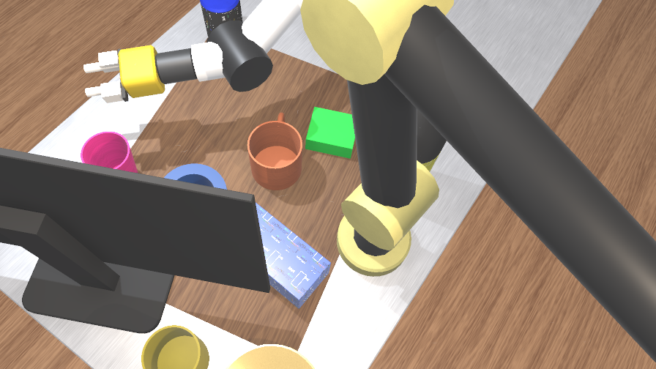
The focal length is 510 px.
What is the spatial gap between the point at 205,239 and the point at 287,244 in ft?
0.83

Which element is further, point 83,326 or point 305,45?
point 305,45

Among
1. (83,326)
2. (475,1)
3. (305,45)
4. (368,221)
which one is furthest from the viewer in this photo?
(475,1)

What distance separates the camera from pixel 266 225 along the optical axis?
0.81 meters

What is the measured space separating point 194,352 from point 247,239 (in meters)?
0.34

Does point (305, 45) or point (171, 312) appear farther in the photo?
point (305, 45)

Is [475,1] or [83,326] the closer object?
[83,326]

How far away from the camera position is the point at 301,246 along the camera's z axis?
79.8 centimetres

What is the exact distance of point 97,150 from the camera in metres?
0.85

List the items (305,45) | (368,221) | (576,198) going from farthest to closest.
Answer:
1. (305,45)
2. (368,221)
3. (576,198)

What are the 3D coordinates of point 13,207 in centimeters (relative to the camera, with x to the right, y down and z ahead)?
(-35.8, 2.6, 57.6)

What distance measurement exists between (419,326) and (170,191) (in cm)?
141.4

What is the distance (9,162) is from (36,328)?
1427 mm

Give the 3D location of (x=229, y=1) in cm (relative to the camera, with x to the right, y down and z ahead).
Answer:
(-18.4, -34.2, 94.4)

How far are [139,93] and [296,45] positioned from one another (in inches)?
14.66

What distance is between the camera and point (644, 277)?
42.5 centimetres

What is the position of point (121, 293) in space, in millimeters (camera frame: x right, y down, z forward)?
(-328, 174, 803)

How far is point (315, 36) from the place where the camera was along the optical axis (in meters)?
0.46

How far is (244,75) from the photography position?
78.7 cm

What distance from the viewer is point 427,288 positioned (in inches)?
69.28

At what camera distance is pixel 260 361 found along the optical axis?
0.77 m

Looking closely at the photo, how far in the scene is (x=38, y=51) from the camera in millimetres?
2082

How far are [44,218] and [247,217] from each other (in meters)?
0.26
